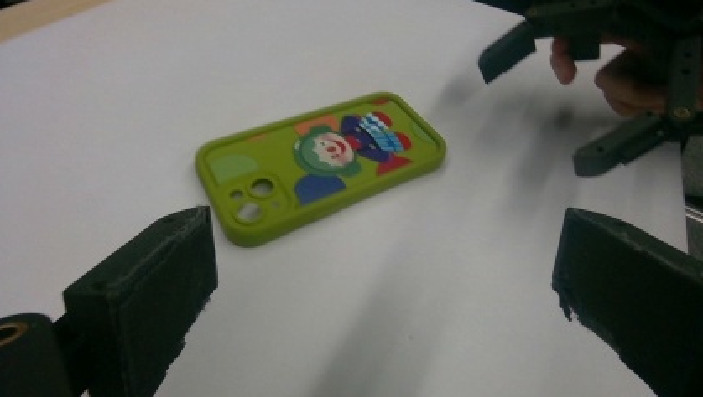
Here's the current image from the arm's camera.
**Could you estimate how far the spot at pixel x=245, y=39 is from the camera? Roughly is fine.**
12 in

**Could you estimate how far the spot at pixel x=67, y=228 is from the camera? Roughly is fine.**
7 in

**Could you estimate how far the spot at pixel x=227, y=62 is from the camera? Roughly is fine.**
12 in

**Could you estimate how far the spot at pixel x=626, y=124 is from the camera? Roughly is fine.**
7 in

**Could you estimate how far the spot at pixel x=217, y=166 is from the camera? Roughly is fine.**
8 in

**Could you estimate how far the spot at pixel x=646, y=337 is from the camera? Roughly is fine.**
3 in

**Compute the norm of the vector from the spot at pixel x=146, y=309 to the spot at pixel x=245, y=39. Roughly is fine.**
12 in

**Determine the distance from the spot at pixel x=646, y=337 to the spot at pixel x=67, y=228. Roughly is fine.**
9 in

